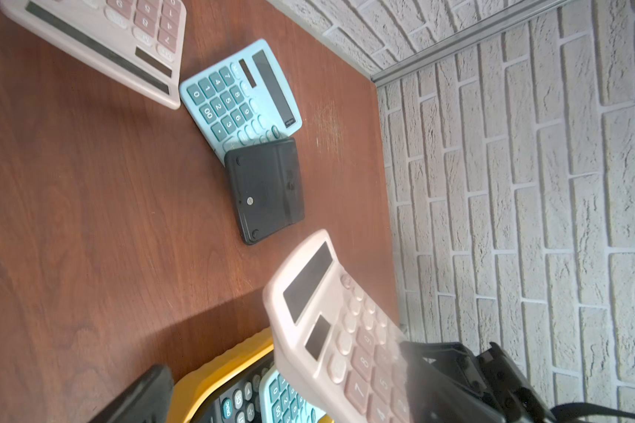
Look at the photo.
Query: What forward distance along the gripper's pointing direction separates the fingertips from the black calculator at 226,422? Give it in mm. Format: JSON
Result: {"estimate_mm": 77}
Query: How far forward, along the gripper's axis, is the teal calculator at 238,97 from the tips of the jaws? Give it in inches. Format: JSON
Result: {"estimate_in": 12.7}
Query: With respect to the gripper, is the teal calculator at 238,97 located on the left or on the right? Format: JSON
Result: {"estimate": "left"}
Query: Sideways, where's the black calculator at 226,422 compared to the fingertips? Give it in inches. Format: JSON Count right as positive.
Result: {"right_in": -2.5}
